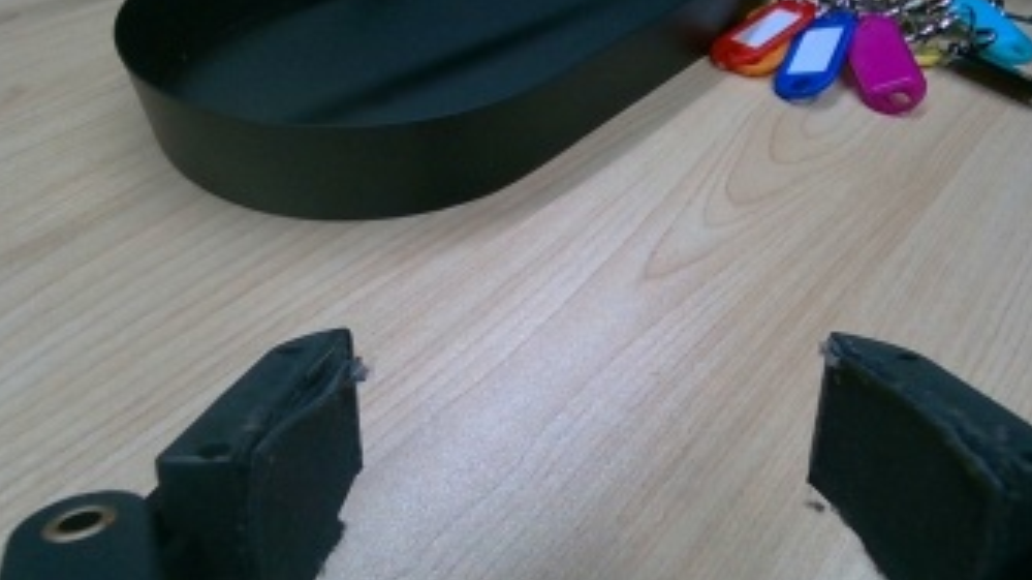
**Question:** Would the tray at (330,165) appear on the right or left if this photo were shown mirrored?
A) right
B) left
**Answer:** A

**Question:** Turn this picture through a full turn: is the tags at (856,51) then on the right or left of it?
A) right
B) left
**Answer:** A

